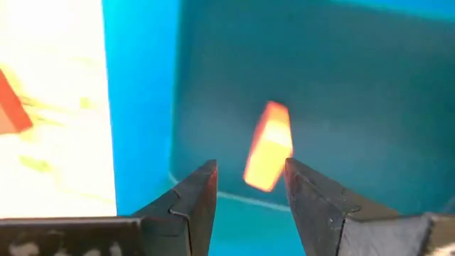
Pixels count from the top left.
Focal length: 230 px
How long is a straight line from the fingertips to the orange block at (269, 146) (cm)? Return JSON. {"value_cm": 1.3}
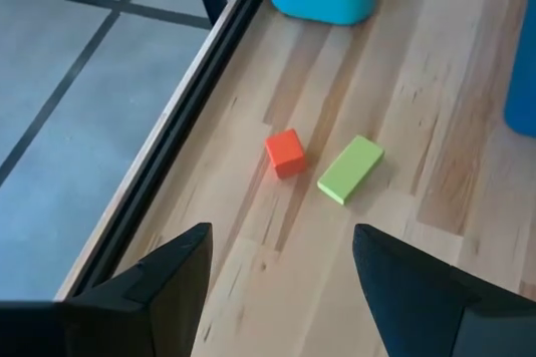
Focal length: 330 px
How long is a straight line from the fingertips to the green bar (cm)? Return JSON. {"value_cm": 19.3}
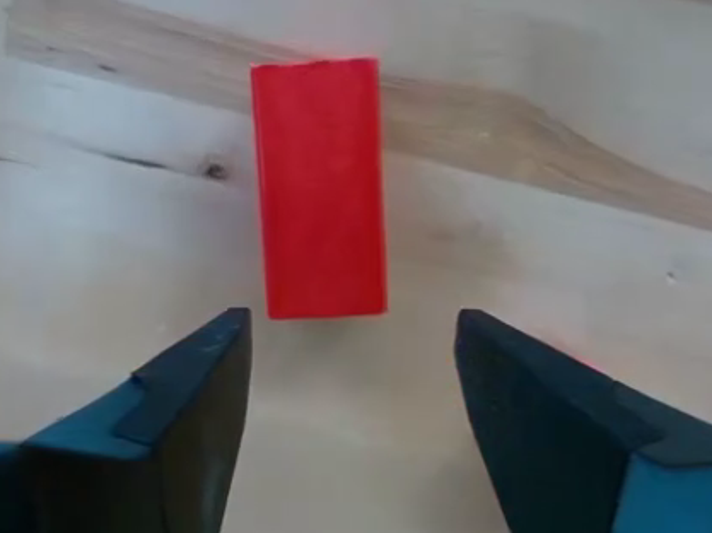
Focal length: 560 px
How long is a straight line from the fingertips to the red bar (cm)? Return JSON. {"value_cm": 3.8}
